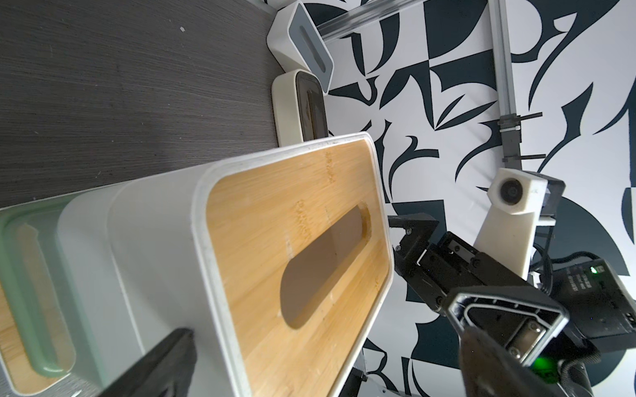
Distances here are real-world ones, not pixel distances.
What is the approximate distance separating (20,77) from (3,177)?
0.313ft

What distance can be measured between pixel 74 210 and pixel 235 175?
10.2cm

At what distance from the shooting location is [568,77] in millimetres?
549

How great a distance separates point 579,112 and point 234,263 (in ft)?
2.435

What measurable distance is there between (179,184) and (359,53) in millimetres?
789

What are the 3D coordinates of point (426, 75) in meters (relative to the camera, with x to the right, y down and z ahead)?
(0.276, -0.293, 0.686)

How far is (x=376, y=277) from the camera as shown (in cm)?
21.6

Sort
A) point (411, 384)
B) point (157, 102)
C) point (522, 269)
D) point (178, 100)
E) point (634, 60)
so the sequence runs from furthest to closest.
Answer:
point (411, 384), point (634, 60), point (178, 100), point (157, 102), point (522, 269)

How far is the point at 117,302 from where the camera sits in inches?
4.95

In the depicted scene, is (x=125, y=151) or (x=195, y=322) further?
(x=125, y=151)

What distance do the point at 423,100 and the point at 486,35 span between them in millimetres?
181

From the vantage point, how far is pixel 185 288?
3.68 inches

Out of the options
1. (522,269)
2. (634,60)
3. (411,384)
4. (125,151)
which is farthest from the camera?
(411,384)

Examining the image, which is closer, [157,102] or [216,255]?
[216,255]

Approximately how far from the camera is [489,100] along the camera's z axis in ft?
2.058

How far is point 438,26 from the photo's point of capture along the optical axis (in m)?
0.659

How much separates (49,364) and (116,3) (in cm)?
38.5

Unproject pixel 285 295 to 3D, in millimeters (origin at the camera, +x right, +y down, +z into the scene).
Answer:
(-14, 39, 121)

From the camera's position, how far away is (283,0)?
647 millimetres

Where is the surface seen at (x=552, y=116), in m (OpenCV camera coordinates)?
(0.494, -0.163, 0.571)

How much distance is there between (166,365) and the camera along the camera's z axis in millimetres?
83

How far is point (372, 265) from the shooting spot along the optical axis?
0.690 feet

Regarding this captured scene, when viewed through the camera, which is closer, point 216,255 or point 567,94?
point 216,255
